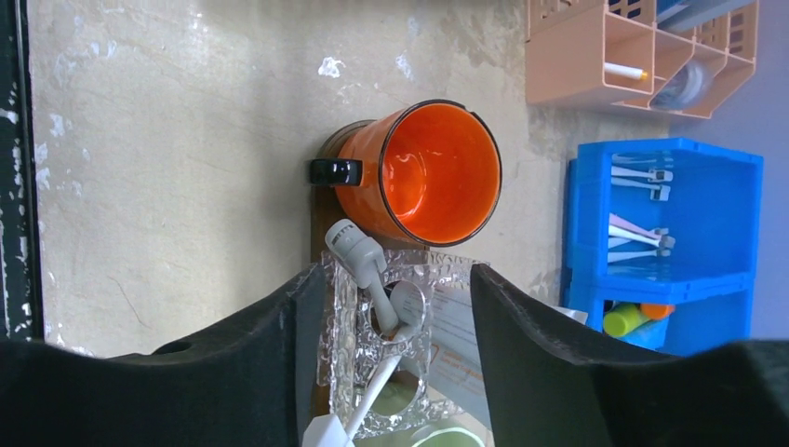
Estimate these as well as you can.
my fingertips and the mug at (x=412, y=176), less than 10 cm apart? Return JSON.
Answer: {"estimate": false}
